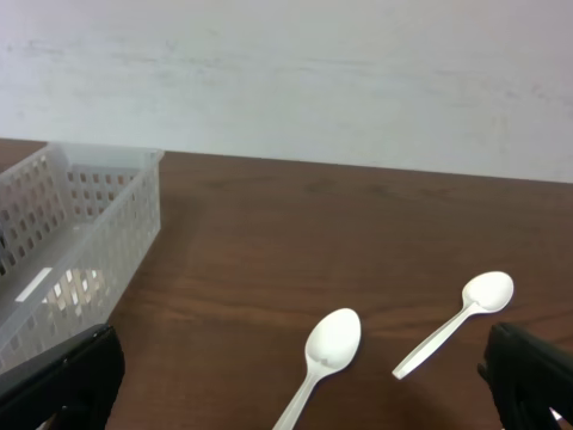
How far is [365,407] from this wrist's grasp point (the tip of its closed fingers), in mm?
195

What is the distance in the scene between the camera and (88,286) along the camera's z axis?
27.1cm

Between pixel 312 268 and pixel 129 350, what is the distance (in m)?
0.177

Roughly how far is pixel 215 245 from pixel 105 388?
1.044 ft

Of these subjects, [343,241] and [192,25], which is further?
[192,25]

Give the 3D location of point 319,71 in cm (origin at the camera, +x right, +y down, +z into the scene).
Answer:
(4.6, -19.8, 53.1)

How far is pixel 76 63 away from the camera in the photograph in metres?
0.558

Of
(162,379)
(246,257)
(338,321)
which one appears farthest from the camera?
(246,257)

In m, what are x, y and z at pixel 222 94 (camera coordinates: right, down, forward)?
(-0.092, -0.174, 0.561)

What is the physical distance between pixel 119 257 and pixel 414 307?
0.256 metres

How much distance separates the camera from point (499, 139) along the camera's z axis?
0.559 meters

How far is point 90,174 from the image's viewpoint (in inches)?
15.88

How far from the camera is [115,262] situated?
31.0 centimetres

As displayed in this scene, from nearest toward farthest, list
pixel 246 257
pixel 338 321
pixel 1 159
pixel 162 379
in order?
pixel 162 379 → pixel 338 321 → pixel 246 257 → pixel 1 159

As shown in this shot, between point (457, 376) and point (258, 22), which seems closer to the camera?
point (457, 376)

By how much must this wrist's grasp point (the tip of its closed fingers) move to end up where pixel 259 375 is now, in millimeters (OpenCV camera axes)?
(-21, 80, 181)

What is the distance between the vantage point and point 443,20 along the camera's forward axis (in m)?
0.483

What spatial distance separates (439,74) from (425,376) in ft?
1.327

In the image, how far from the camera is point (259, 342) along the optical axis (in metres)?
0.301

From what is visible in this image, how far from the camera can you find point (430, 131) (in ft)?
1.847

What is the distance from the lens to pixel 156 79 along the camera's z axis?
1.834 ft

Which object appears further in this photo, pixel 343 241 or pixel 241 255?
pixel 343 241

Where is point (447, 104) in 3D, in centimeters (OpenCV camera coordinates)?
(22.7, -15.6, 53.9)

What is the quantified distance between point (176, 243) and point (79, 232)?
0.105m

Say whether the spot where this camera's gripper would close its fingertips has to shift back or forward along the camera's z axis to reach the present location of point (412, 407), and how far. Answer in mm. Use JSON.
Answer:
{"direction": "forward", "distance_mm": 164}

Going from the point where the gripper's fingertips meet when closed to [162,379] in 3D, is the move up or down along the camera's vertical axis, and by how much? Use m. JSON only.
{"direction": "down", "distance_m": 0.079}

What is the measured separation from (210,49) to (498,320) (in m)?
0.472
